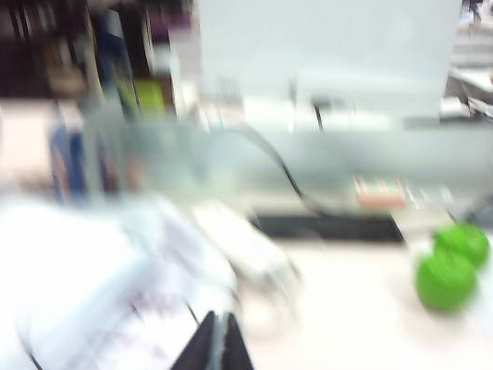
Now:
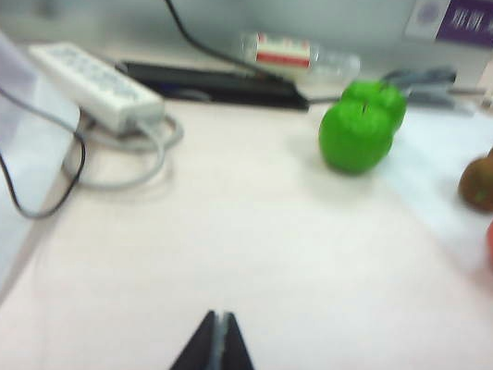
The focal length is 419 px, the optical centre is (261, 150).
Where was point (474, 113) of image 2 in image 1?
out of view
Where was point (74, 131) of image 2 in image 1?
[232, 291]
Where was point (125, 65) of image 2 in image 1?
[258, 218]
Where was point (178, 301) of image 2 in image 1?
out of view
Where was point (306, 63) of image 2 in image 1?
[401, 201]
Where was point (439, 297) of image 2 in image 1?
out of view
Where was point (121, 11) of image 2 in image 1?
[251, 172]
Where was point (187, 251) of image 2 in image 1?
out of view
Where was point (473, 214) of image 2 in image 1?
out of view
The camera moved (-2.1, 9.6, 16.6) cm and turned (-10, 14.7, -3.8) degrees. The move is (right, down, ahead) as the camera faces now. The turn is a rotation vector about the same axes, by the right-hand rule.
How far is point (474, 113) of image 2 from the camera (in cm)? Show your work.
Match in image 1: out of view, so can't triangulate
Depth by eye ~ 69.4 cm
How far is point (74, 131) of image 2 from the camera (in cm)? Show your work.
Match in image 1: (232, 291)
Lens distortion: small
Corrected for the turn = (232, 291) rotated by (10, -14.7, 3.8) degrees = (116, 213)
Disparity in y = 213 - 131 = 82 px
Pixels from centre = 213 - 150 = 63 px
Depth = (focal length * move down - pixels from centre * move ahead) / disparity = (419 * 9.6 - 63 * 16.6) / 82 = (4022.4 - 1045.8) / 82 = 2976.6 / 82 = 36.3 cm
